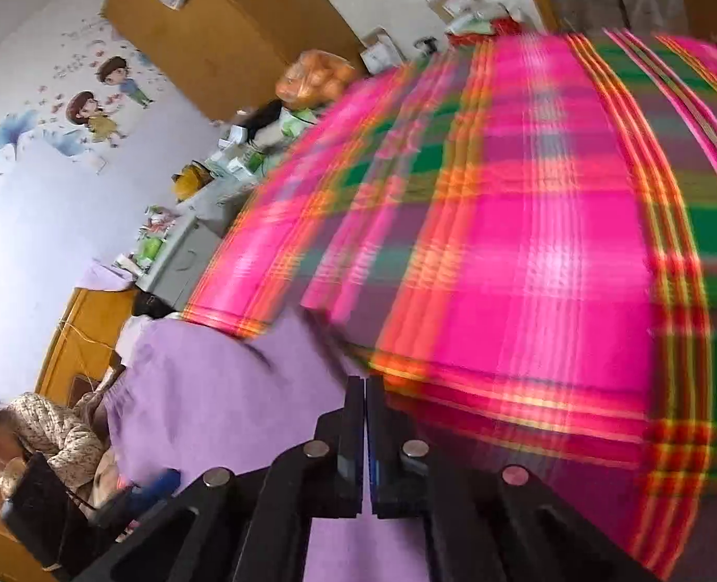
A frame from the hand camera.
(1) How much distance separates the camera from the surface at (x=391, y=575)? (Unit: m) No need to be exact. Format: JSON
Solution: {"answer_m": 0.08}
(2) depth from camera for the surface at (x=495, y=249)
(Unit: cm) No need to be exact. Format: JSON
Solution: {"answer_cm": 15}
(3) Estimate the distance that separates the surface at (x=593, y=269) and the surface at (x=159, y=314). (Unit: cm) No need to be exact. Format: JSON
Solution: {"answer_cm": 147}
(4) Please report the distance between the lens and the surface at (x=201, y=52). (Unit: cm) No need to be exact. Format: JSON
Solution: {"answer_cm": 112}
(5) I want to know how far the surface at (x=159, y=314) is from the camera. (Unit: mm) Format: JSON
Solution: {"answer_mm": 1202}
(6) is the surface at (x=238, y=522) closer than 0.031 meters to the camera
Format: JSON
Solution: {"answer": false}
